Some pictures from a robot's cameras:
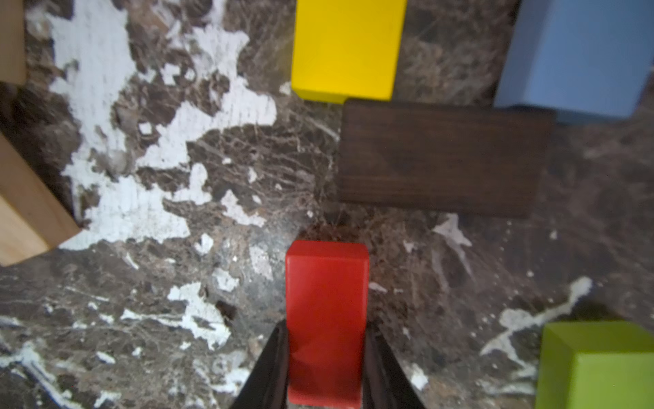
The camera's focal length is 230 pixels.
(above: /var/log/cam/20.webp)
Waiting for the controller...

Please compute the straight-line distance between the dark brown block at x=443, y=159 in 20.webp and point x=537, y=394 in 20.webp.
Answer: 10.6 centimeters
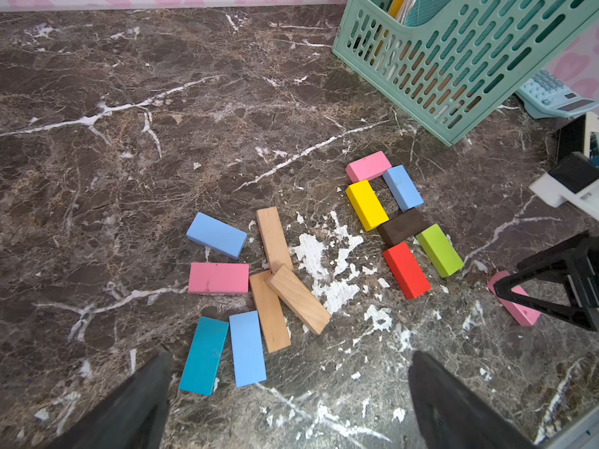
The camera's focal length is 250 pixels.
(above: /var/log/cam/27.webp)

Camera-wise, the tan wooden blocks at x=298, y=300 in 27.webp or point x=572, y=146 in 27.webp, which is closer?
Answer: The tan wooden blocks at x=298, y=300 in 27.webp is nearer the lens.
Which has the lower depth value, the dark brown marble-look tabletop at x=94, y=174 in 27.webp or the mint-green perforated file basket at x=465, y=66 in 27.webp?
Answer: The dark brown marble-look tabletop.
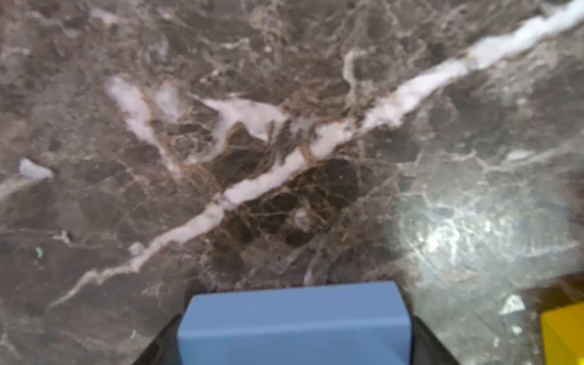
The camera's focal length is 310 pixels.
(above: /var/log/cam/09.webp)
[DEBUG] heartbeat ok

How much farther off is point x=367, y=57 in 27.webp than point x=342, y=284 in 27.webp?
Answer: 11.6 centimeters farther.
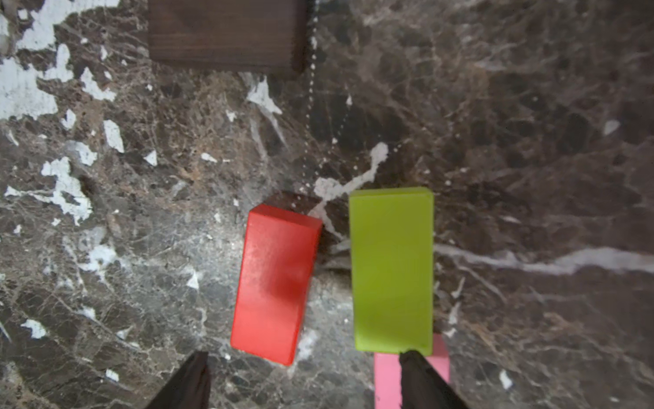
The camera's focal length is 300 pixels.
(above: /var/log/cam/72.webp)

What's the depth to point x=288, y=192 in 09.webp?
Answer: Roughly 8.3 centimeters from the viewpoint.
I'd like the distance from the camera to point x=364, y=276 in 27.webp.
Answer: Maybe 31.1 centimeters.
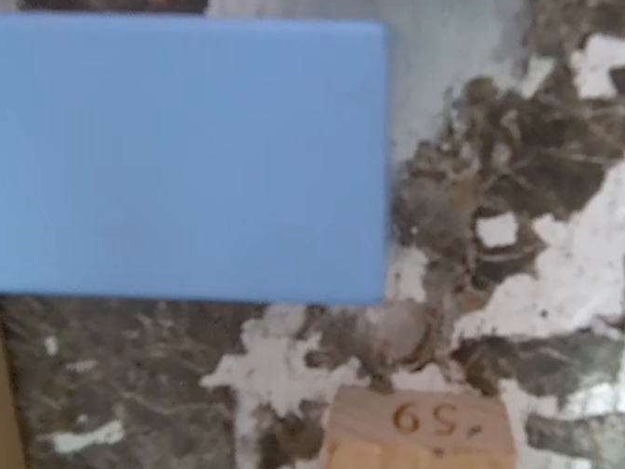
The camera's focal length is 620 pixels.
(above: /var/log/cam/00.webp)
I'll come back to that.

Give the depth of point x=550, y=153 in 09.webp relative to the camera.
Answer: Approximately 7.6 centimeters.
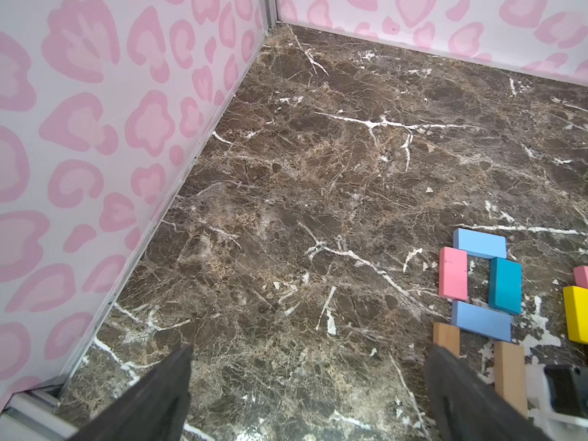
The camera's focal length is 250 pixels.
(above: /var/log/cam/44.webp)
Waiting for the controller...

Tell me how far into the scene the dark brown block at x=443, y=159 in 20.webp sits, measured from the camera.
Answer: Its depth is about 6.8 centimeters.
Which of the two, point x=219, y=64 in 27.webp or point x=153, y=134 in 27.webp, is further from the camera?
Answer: That would be point x=219, y=64 in 27.webp.
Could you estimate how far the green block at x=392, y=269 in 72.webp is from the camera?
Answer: It's roughly 11.5 centimeters from the lens.
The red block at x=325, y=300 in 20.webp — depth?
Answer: The depth is 8.3 centimeters.
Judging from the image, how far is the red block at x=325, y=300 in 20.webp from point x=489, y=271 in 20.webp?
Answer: roughly 6.4 centimeters
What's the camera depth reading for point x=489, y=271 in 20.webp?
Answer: Around 8.8 centimeters.
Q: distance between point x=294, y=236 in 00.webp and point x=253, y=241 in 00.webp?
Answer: approx 0.5 centimeters
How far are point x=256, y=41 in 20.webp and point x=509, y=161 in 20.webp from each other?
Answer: Somewhere around 9.0 centimeters.
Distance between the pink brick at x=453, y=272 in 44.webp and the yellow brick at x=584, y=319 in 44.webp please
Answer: ~15.1 centimeters
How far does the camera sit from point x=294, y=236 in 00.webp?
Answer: Looks like 7.0 centimeters.
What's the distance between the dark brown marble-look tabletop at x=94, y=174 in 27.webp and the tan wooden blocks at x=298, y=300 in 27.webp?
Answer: I'd say 27.1 centimeters.
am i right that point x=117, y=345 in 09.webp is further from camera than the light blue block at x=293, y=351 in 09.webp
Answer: yes
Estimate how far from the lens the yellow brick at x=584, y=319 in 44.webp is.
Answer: It's roughly 27.0 centimeters from the lens.
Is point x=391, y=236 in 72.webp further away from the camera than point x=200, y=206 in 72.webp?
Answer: no
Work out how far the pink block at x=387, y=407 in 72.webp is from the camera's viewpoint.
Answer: Maybe 12.9 centimeters.
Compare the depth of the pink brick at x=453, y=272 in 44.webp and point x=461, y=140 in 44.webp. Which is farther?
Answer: Point x=461, y=140 in 44.webp.
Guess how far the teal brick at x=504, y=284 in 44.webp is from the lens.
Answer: That's 29.2 centimeters.
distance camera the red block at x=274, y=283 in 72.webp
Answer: Close to 12.1 centimeters.
